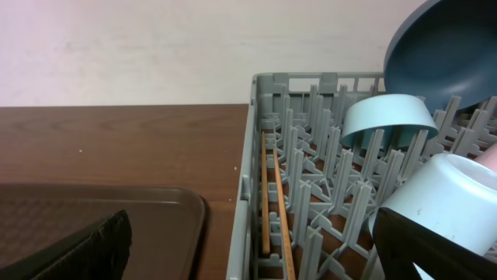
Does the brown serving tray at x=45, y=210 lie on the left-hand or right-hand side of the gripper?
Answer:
left
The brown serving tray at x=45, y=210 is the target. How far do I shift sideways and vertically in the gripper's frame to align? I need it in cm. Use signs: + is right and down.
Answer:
-26.6, 15.1
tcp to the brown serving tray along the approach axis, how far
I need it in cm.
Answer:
18.6
